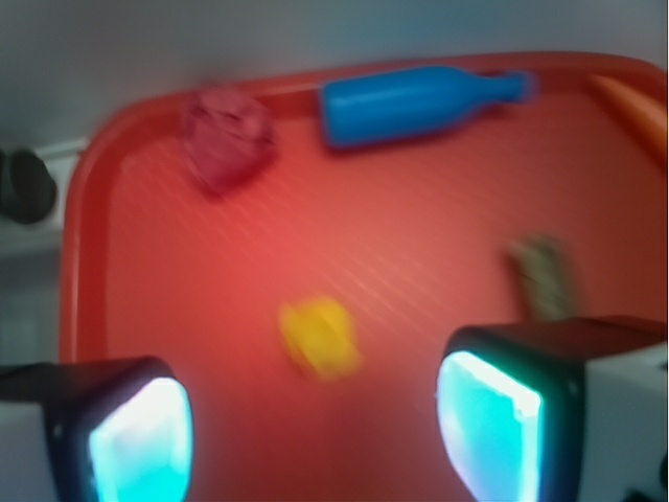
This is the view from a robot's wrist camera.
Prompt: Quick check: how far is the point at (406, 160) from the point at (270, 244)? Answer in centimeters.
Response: ~8 centimeters

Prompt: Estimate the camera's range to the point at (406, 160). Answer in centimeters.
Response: Somewhere near 18 centimeters.

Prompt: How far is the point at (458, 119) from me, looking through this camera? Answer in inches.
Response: Depth: 7 inches.

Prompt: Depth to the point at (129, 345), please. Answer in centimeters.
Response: Maybe 16 centimeters.

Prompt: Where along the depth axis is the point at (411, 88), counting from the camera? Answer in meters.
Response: Somewhere near 0.16 meters.

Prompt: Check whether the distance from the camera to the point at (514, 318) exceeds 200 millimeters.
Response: No

